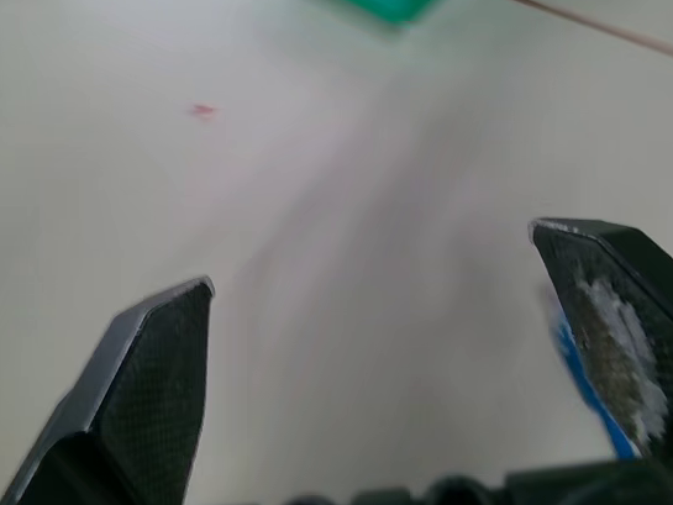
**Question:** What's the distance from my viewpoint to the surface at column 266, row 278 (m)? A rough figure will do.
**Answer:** 0.19 meters

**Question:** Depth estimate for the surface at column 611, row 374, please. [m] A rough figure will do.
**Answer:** 0.08 meters

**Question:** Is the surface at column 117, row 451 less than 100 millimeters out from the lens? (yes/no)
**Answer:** yes

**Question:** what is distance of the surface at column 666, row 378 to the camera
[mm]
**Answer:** 65 millimeters

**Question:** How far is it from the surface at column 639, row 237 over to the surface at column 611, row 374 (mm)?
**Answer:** 22 millimeters

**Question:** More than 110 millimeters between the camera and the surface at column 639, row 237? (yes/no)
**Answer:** no

